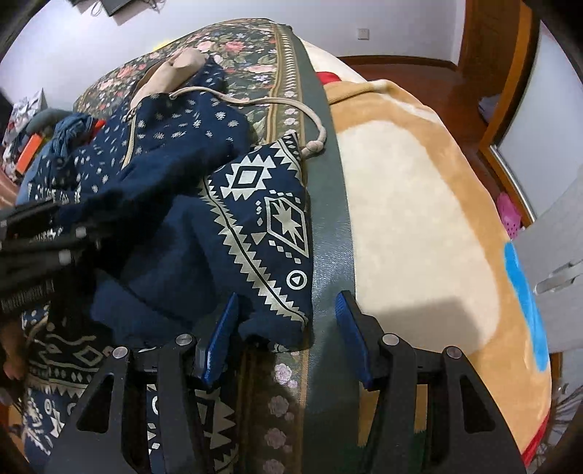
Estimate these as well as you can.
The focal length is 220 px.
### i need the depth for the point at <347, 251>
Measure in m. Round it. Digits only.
0.12

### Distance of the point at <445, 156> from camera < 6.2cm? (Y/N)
N.

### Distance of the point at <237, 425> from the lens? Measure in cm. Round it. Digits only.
8

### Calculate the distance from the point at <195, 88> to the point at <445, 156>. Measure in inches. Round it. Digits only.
11

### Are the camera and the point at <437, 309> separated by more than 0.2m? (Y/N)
N.

